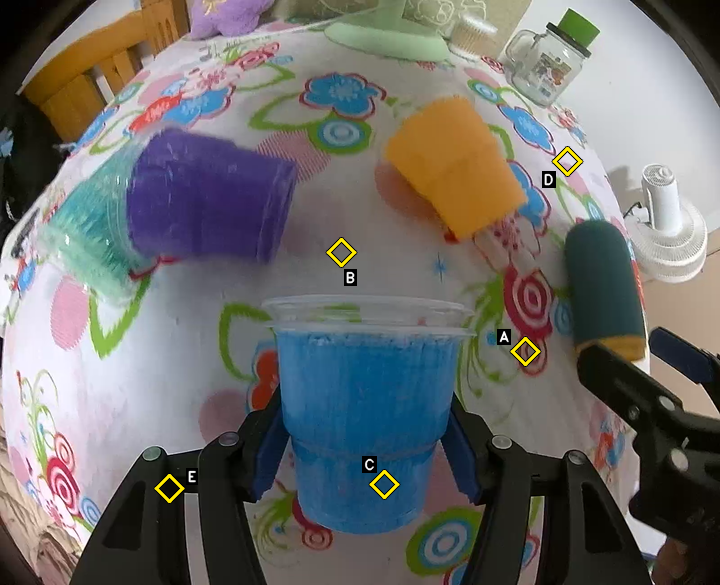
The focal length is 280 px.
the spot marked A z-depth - 6.2 in
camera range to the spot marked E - 2.2 in
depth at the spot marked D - 9.0 in
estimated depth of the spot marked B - 6.0 in
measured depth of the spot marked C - 3.1 in
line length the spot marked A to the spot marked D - 10.4 in
